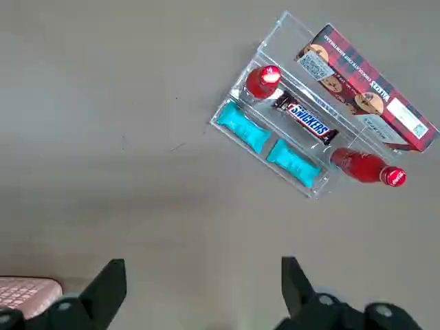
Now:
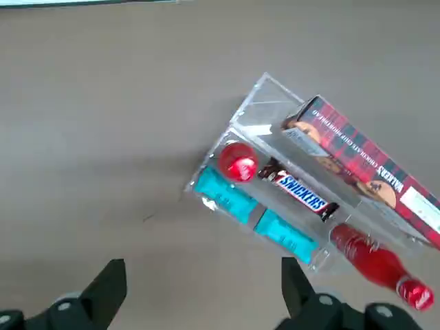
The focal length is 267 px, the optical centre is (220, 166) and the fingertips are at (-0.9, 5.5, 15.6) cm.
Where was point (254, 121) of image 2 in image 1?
[274, 53]
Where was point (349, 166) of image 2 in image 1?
[349, 81]
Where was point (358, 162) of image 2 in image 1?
[356, 77]
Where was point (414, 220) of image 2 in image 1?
[395, 123]
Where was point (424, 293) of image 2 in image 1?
[399, 173]
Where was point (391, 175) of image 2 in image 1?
[381, 88]
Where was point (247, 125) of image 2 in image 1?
[268, 56]
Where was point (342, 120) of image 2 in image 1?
[346, 44]
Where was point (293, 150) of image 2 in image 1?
[304, 80]
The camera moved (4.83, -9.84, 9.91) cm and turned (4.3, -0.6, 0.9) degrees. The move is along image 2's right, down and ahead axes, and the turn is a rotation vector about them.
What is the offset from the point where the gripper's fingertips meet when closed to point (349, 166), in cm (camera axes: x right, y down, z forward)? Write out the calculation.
Match in image 1: (349, 81)
Lens distortion: small
With the camera's turn undone = (349, 81) rotated by (-4.3, 0.6, -0.9) degrees = (349, 100)
Parallax in y = 100 - 166 = -66 px
Pixels from centre = 100 - 166 = -66 px
Depth = (focal length * move down - pixels from centre * move ahead) / parallax = (267 * (-9.84) - (-66) * 9.91) / (-66) = (-2627.28 - (-654.06)) / (-66) = -1973.22 / (-66) = 29.9 cm
Right of the camera = (x - centre x) * depth / focal length = (349 - 220) * 29.9 / 267 = 14.4 cm
Down from the camera = (y - centre y) * depth / focal length = (166 - 166) * 29.9 / 267 = 0.0 cm
From the fingertips = (right, down, depth) - fingertips = (14.4, 0.0, 29.9) - (-0.9, 5.5, 15.6) = (15.3, -5.5, 14.3) cm
Between the fingers? no
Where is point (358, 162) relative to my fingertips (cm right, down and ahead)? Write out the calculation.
Match in image 1: (356, 77)
Lens distortion: small
With the camera's turn undone = (356, 77) rotated by (-4.3, 0.6, -0.9) degrees = (355, 96)
Parallax in y = 96 - 162 = -66 px
Pixels from centre = 96 - 166 = -70 px
Depth = (focal length * move down - pixels from centre * move ahead) / parallax = (267 * (-9.84) - (-70) * 9.91) / (-66) = (-2627.28 - (-693.7)) / (-66) = -1933.58 / (-66) = 29.3 cm
Right of the camera = (x - centre x) * depth / focal length = (358 - 220) * 29.3 / 267 = 15.1 cm
Down from the camera = (y - centre y) * depth / focal length = (162 - 166) * 29.3 / 267 = -0.4 cm
From the fingertips = (right, down, depth) - fingertips = (15.1, -0.4, 29.3) - (-0.9, 5.5, 15.6) = (16.0, -5.9, 13.7) cm
Between the fingers? no
